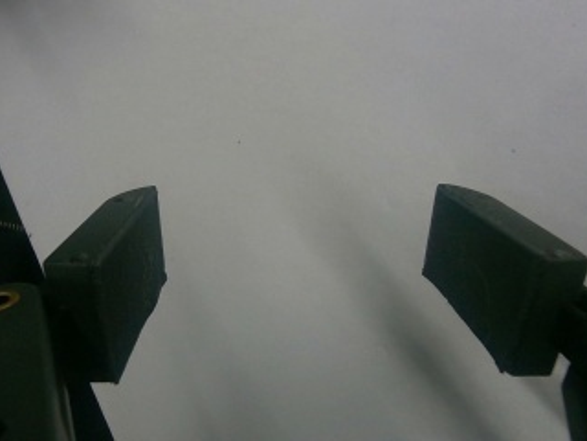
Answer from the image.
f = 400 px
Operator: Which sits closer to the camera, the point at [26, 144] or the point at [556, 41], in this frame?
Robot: The point at [556, 41]
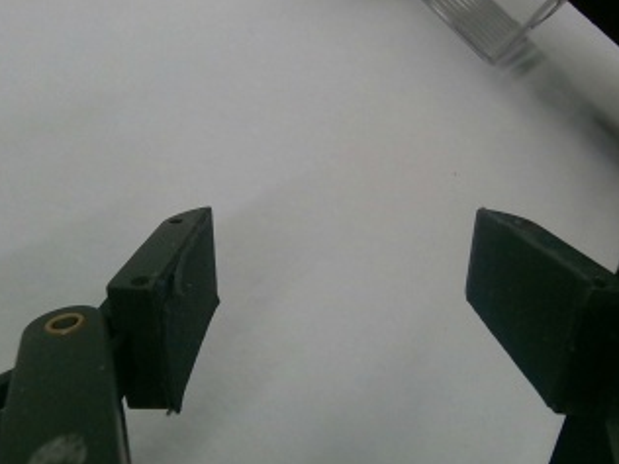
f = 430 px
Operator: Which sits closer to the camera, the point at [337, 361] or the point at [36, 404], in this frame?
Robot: The point at [36, 404]
